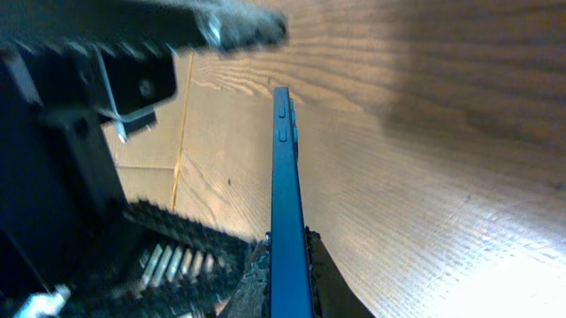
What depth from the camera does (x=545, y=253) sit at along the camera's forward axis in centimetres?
12.8

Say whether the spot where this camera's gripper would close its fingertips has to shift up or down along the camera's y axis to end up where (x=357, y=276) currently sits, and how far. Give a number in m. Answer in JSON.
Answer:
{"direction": "down", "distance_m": 0.058}

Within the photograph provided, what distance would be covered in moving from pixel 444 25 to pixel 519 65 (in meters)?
0.053

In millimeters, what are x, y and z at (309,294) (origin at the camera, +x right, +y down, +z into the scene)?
(7, 31, 65)

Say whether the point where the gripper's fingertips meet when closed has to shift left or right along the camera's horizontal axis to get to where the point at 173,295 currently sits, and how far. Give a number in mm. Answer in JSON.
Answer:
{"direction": "left", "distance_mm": 38}

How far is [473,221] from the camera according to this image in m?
0.155

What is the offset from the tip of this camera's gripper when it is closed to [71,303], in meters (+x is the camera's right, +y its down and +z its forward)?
(-0.073, 0.016, 0.005)

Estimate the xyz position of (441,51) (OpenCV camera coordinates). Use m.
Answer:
(0.100, -0.066, 0.176)

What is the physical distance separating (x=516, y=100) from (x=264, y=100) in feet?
0.930

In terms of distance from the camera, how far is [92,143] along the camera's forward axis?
0.119 meters

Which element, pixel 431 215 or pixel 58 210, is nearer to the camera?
pixel 58 210

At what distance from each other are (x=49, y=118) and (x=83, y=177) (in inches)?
0.98

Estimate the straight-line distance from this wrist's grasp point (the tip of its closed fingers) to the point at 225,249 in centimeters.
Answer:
3.1

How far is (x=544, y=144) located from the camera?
13.1 cm

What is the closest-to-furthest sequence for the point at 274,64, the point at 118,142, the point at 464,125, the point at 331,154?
the point at 464,125 → the point at 331,154 → the point at 274,64 → the point at 118,142

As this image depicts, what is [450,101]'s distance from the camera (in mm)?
169

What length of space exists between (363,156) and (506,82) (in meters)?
0.103

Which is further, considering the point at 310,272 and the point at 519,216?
the point at 519,216

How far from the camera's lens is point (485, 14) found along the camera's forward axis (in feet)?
0.510

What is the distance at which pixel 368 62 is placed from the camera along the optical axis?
8.98 inches

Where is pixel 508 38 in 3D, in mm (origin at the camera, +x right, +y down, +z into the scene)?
(117, -61, 145)

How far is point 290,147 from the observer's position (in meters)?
0.115

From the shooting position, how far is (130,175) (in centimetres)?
81.2

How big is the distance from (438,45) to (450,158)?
0.235ft

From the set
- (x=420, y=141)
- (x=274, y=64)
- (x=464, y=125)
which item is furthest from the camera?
(x=274, y=64)

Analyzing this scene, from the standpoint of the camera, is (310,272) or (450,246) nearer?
(310,272)

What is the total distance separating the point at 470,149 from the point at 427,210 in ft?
0.146
